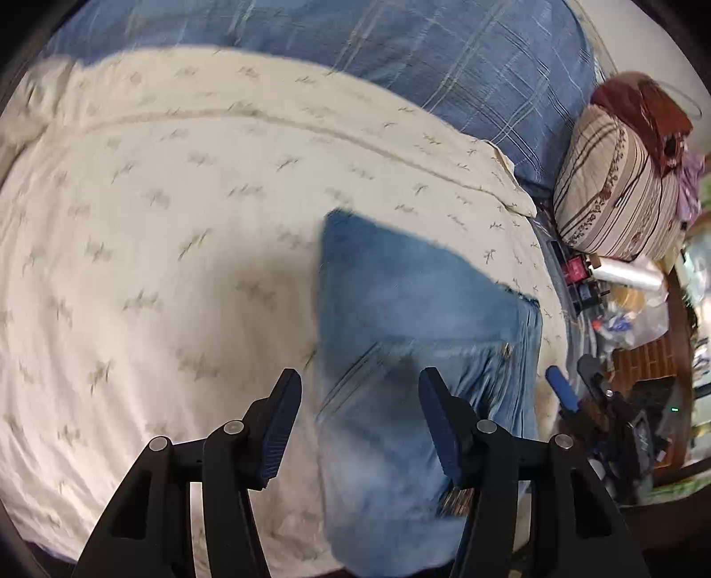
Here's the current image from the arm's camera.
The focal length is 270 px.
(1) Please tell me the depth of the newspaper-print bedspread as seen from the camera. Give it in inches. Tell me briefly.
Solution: I can't see the newspaper-print bedspread here.
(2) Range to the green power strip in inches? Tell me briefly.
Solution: The camera can't see the green power strip from here.
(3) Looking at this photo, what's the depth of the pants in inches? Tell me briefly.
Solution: Looks like 6.7 inches.
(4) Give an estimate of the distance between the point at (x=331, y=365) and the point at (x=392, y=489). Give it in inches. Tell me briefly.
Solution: Around 3.5 inches.
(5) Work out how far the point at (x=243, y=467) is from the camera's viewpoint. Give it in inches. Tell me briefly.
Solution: Looks like 2.5 inches.
